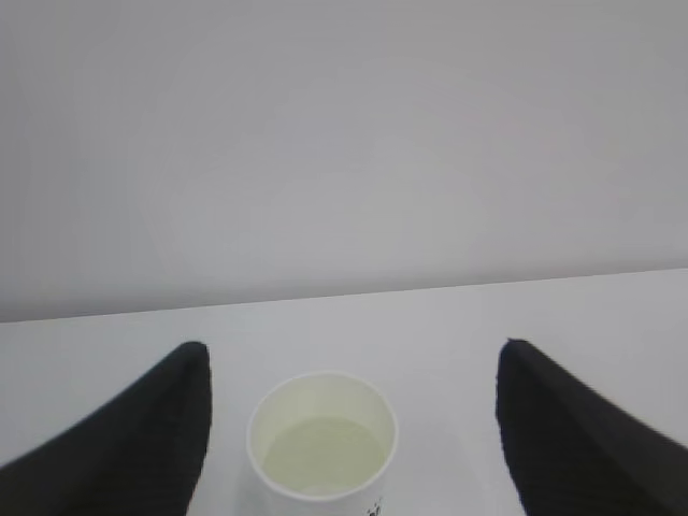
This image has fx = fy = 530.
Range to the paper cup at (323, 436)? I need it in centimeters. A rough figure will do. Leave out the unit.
33
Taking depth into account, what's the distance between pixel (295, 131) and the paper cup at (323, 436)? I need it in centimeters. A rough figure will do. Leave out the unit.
29
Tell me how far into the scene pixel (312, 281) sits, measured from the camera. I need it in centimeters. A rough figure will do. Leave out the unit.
62
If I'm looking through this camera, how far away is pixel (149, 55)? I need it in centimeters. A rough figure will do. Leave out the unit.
46
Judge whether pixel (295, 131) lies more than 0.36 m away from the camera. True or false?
true
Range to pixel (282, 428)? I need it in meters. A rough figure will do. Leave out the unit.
0.33
